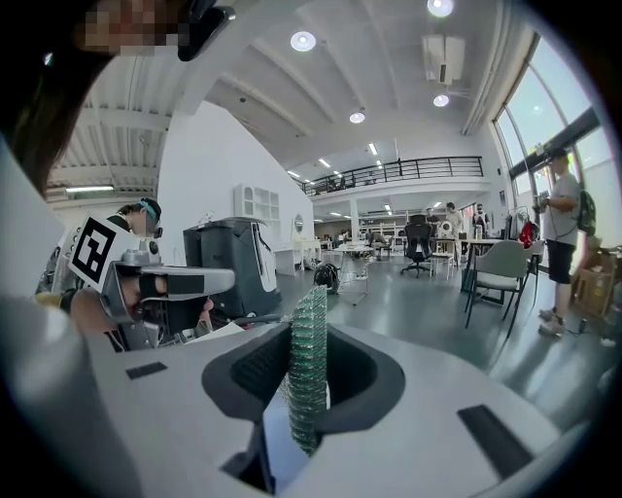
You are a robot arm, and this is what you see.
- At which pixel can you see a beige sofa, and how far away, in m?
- The camera can't see the beige sofa from here.
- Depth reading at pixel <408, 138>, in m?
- ~4.22 m
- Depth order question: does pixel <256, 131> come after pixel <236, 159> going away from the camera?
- yes
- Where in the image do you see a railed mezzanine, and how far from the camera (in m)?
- <408, 172>, 4.51 m
